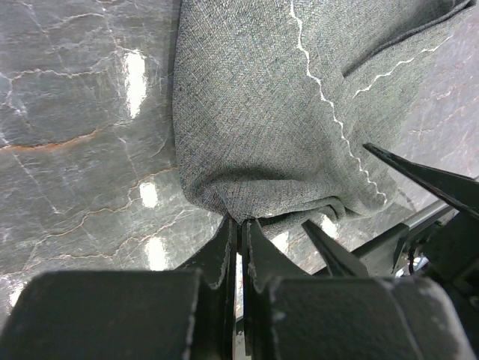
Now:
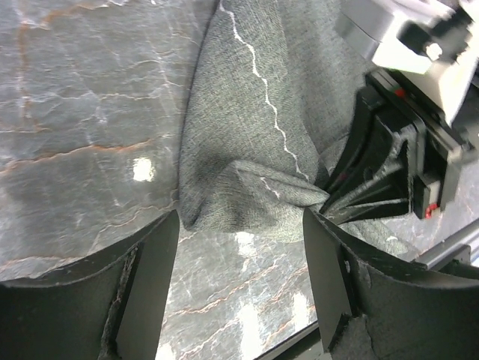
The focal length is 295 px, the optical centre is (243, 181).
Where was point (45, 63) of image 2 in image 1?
out of view
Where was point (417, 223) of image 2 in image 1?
[411, 190]
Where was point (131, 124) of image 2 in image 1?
[66, 112]
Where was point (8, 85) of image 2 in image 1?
out of view
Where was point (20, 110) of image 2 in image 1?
out of view
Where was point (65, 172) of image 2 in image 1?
out of view
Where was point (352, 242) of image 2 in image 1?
on the gripper
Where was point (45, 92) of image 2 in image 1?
out of view
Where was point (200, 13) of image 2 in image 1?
out of view
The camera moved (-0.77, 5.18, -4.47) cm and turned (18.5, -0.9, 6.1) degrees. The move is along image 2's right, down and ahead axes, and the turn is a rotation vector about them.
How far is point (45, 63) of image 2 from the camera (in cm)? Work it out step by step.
Match in image 1: out of view, so can't triangulate
Estimated depth ≈ 14.1 cm
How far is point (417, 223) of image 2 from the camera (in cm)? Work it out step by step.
Match in image 1: (411, 190)
Lens distortion: small
With the camera's turn undone = (411, 190) rotated by (-18.5, 0.9, -6.1) degrees = (432, 270)
Disparity in y = 270 − 223 = 47 px
Pixels from centre = 270 − 181 = 89 px
Depth = (focal length × move down − pixels from centre × move ahead) / disparity = (295 × 5.18 − 89 × (-4.47)) / 47 = (1528.1 − (-397.83)) / 47 = 1925.93 / 47 = 41.0 cm
